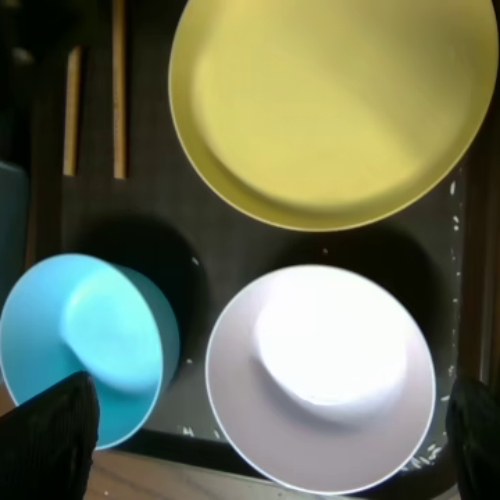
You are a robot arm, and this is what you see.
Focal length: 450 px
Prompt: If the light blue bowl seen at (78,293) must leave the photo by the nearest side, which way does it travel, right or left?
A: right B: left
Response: B

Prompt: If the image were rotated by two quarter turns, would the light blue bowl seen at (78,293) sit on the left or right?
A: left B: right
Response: B

